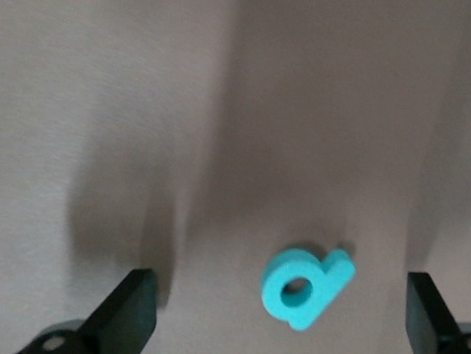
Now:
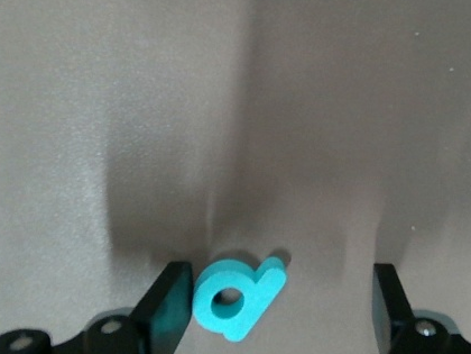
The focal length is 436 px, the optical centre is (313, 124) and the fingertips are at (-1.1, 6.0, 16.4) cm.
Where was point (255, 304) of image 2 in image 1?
[322, 293]
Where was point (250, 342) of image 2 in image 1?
[313, 331]
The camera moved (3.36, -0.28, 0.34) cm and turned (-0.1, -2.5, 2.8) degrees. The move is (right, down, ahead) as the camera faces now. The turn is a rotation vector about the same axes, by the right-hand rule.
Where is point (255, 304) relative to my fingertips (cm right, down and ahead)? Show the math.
In image 1: (322, 293)
Lens distortion: small
With the camera's turn undone = (322, 293) rotated by (0.1, 2.5, -2.8) degrees = (349, 291)
Disparity in x = 349 - 255 = 94 px
Pixels from centre = 349 - 313 = 36 px
Depth = (focal length * move right - pixels from centre * move ahead) / disparity = (436 * 3.36 - 36 * 0.34) / 94 = (1464.96 - 12.24) / 94 = 1452.72 / 94 = 15.5 cm
Right of the camera = (x - centre x) * depth / focal length = (255 - 313) * 15.5 / 436 = -2.1 cm
Down from the camera = (y - centre y) * depth / focal length = (304 - 124) * 15.5 / 436 = 6.4 cm
Offset = (right, down, depth) - fingertips = (-2.1, 6.4, 15.5) - (-1.1, 6.0, 16.4) = (-1.0, 0.4, -0.9) cm
Is that point where the fingertips would close? yes
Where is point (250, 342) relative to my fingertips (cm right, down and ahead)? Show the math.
In image 1: (313, 331)
Lens distortion: small
With the camera's turn undone = (313, 331) rotated by (0.1, 2.5, -2.8) degrees = (342, 330)
Disparity in x = 342 - 250 = 92 px
Pixels from centre = 342 - 313 = 29 px
Depth = (focal length * move right - pixels from centre * move ahead) / disparity = (436 * 3.36 - 29 * 0.34) / 92 = (1464.96 - 9.86) / 92 = 1455.1 / 92 = 15.8 cm
Right of the camera = (x - centre x) * depth / focal length = (250 - 313) * 15.8 / 436 = -2.3 cm
Down from the camera = (y - centre y) * depth / focal length = (342 - 124) * 15.8 / 436 = 7.9 cm
Offset = (right, down, depth) - fingertips = (-2.3, 7.9, 15.8) - (-1.1, 6.0, 16.4) = (-1.2, 1.9, -0.6) cm
Is that point where the fingertips would close? no
